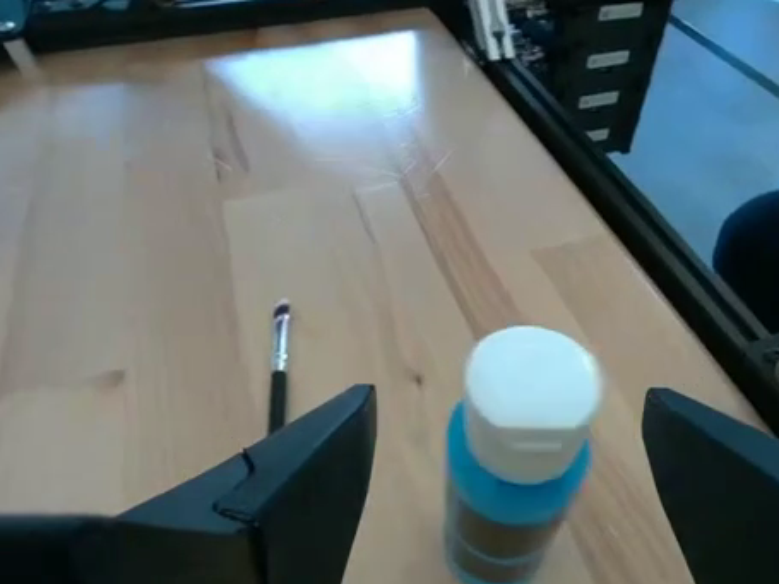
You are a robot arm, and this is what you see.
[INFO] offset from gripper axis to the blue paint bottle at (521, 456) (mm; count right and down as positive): [2, 7]
